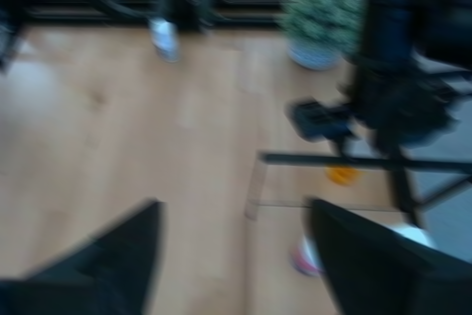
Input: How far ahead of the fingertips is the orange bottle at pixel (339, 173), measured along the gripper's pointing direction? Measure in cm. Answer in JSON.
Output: {"value_cm": 31.5}
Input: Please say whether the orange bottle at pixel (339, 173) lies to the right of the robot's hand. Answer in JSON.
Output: {"value": true}
